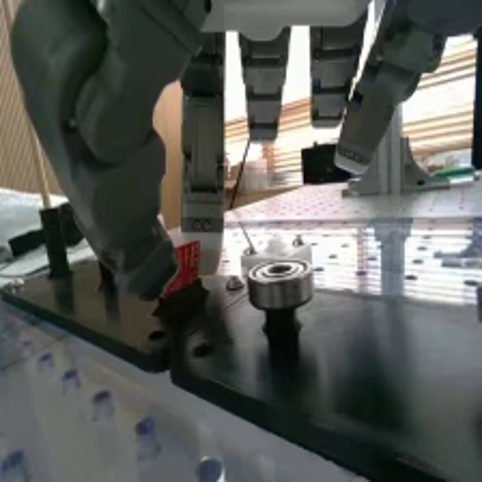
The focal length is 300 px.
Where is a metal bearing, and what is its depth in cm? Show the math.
Location: (274, 285)
Edge pixels: (248, 285), (313, 285)
Size in pixels = 313 − 248 = 65 px
Actual size ≈ 2.2 cm
Depth = focal length × actual size / size in pixels = 300 × 2.2 / 65 = 10.2 cm
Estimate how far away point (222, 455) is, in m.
0.073
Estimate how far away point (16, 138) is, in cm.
206.9
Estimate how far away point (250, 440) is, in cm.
7.6
